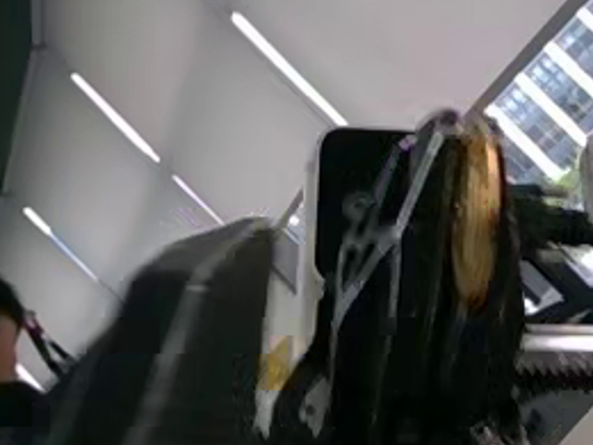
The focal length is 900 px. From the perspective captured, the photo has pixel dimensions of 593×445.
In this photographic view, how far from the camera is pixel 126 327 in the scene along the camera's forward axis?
0.08 metres

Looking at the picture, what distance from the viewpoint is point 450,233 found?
0.408 feet

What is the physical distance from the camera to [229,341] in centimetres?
8.7

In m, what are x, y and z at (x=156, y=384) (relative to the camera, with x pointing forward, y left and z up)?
(0.071, 0.011, -0.012)

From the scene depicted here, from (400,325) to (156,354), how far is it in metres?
0.07

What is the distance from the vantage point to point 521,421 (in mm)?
163

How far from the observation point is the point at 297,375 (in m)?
0.18

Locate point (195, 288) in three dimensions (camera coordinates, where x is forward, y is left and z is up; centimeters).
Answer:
(8.1, 0.9, -0.6)

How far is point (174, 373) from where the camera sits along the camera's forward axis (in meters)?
0.07

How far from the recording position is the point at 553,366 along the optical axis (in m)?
0.16

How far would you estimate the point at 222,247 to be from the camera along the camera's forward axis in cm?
9.0

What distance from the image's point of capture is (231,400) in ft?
0.28

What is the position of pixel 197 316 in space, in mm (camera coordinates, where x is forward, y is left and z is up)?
(79, 8, -8)
